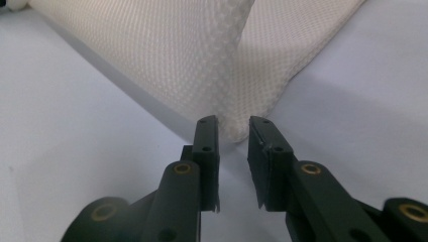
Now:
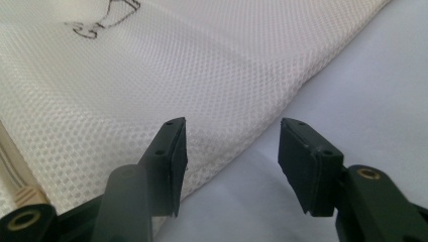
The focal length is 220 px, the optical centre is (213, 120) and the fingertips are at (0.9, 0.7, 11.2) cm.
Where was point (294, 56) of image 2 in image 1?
[278, 55]
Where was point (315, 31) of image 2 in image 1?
[299, 28]
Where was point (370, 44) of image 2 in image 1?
[348, 42]
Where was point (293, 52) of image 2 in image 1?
[278, 51]
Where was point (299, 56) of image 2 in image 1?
[284, 55]
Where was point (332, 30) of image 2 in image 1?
[315, 26]
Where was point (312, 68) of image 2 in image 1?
[297, 64]
